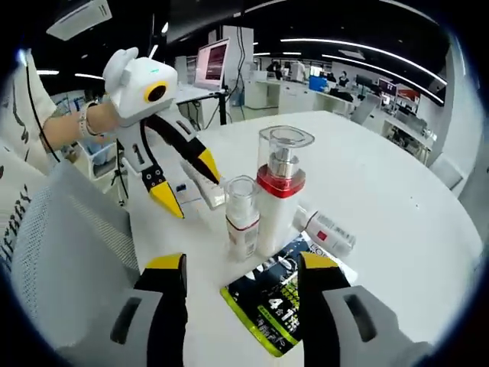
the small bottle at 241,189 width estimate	0.032 m
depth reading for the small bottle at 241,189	0.137 m
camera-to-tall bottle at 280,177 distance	0.129 m
